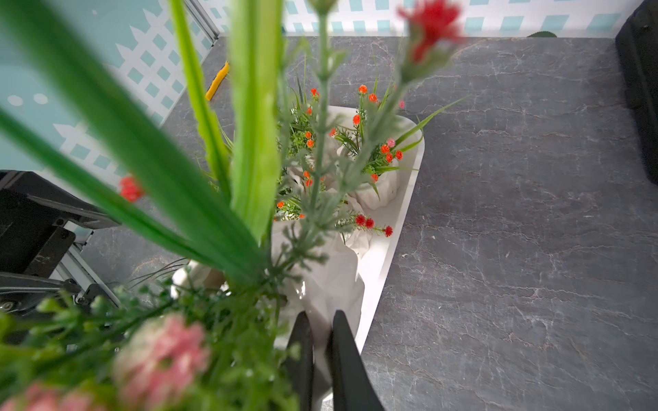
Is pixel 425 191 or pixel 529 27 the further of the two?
pixel 529 27

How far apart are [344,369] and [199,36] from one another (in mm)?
956

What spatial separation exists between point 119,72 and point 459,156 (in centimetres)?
85.1

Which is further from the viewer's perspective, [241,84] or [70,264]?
[70,264]

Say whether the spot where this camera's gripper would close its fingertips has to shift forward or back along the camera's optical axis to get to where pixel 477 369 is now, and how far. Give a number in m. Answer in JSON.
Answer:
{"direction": "forward", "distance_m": 0.168}

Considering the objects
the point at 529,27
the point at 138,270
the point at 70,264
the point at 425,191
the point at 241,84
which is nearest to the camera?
the point at 241,84

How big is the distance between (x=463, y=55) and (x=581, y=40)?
0.520ft

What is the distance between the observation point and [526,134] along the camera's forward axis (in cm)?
33.4

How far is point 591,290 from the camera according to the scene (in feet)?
0.838

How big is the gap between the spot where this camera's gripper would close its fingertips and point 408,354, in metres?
0.257

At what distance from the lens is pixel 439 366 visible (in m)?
0.275

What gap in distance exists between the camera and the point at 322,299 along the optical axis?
97 mm

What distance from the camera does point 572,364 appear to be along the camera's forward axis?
9.47 inches

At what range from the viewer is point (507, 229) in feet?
0.989

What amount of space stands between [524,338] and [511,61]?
0.389 meters

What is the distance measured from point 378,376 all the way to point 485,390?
4.56 inches

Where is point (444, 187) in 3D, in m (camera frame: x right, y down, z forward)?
(0.181, -0.017, 0.347)

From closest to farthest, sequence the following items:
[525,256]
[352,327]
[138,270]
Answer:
[352,327], [525,256], [138,270]

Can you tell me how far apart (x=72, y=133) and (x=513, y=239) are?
94.4cm

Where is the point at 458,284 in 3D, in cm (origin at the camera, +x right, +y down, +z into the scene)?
(17.4, 10.2, 29.8)

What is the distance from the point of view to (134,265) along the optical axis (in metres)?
0.502

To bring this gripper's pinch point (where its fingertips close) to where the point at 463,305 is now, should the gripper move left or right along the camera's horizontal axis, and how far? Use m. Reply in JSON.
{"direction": "right", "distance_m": 0.175}

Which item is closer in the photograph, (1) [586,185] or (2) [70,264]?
(1) [586,185]

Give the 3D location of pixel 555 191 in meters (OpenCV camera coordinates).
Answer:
(0.302, -0.011, 0.299)

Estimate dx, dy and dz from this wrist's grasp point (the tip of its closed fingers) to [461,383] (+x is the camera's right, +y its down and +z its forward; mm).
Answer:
(157, 146, 168)

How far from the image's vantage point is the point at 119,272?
0.509 metres

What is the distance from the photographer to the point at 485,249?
302 millimetres
